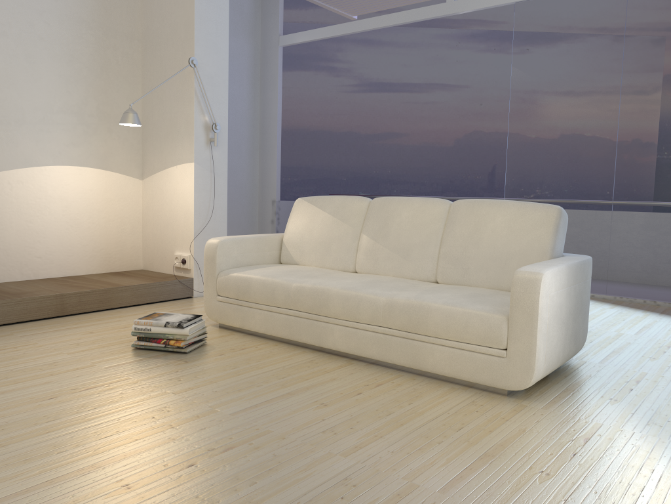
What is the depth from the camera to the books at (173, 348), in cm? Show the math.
Edges: (131, 345), (205, 343)
Physical size across the view: about 40.9 cm
Apparent size = sqrt((205 - 131)^2 + (345 - 343)^2) = 74 px
Focal length: about 580 px
Depth = focal length * physical size / apparent size = 580 * 40.9 / 74 = 320.6 cm
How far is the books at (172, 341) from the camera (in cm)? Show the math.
Edges: (137, 340), (206, 336)
Physical size across the view: about 38.5 cm
Apparent size = sqrt((206 - 137)^2 + (340 - 336)^2) = 69 px
Depth = focal length * physical size / apparent size = 580 * 38.5 / 69 = 323.6 cm
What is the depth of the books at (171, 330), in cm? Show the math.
Edges: (132, 331), (205, 325)
Physical size across the view: about 40.5 cm
Apparent size = sqrt((205 - 132)^2 + (331 - 325)^2) = 73 px
Depth = focal length * physical size / apparent size = 580 * 40.5 / 73 = 321.8 cm
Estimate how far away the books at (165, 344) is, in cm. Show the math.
Edges: (134, 341), (204, 341)
Physical size across the view: about 38.6 cm
Apparent size = 204 - 134 = 70 px
Depth = focal length * physical size / apparent size = 580 * 38.6 / 70 = 319.8 cm
